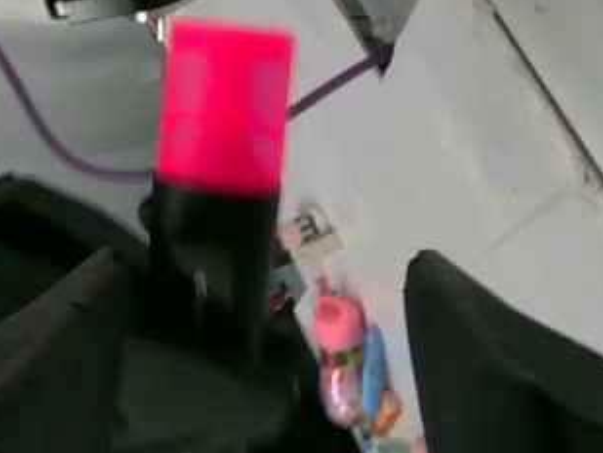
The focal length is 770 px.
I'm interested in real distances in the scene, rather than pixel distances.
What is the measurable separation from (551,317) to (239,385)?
28.8 cm

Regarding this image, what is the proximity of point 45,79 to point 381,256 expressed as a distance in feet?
2.687

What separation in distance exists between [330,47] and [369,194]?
0.375 feet

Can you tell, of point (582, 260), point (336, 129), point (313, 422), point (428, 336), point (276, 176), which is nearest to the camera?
point (428, 336)

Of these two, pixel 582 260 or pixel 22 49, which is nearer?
pixel 582 260

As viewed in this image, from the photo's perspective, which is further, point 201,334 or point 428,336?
point 201,334

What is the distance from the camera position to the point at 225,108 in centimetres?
15.1

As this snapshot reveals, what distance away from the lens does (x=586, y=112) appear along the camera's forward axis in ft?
1.064

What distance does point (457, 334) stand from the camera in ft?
0.357

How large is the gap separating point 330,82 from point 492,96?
17.9cm

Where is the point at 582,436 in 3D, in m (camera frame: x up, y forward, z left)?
(-0.018, 0.067, -0.024)

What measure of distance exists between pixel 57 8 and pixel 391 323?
15.19 inches

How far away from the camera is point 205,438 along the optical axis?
16.4 centimetres

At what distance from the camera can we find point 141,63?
1.293 m

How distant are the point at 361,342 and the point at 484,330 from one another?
0.601 m

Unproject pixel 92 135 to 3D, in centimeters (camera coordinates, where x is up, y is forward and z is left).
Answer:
(16.9, 141.1, 38.9)

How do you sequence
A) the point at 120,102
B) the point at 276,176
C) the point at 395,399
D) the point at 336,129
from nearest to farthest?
the point at 276,176 < the point at 336,129 < the point at 395,399 < the point at 120,102

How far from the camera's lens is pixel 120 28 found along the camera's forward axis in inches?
46.63

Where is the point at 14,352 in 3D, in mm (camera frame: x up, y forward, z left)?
(-15, 92, 34)

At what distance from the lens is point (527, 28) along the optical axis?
1.100 ft

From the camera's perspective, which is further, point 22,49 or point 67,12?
point 22,49

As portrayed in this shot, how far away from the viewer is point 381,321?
0.664 m

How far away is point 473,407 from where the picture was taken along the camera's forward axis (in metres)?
0.102
